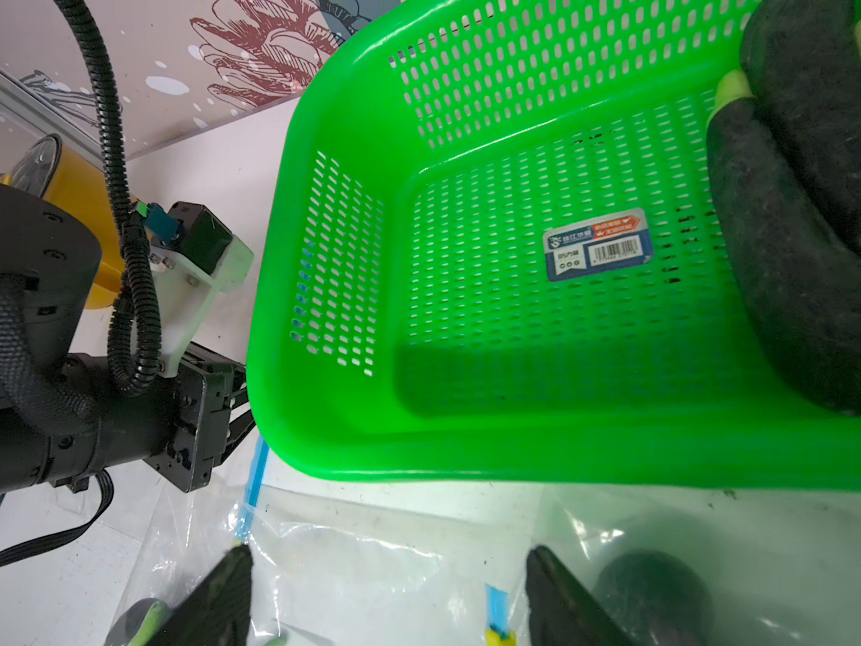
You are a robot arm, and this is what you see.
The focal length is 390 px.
required lateral move for the green basket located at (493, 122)	right
the green basket forward distance from tips along the tool axis (mm)	253
the green basket vert. offset from the gripper axis, wrist cam (mm)	up by 95
